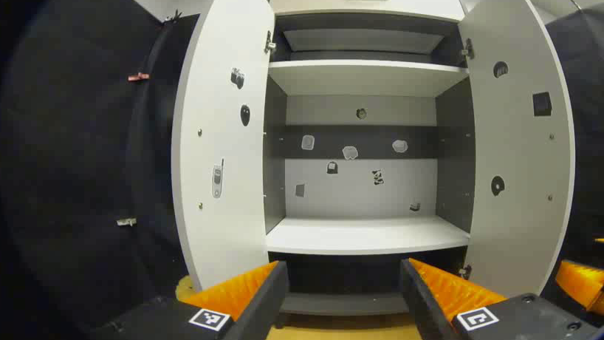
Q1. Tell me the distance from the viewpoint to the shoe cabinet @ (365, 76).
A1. Its depth is about 534 mm.

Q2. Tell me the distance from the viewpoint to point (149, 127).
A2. Its depth is about 905 mm.

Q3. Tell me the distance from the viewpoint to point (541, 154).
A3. Its depth is about 195 mm.

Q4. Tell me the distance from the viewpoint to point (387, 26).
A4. Its depth is about 485 mm.

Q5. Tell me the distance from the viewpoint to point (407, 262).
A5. Its depth is about 131 mm.

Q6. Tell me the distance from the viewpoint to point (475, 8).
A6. Its depth is about 280 mm.

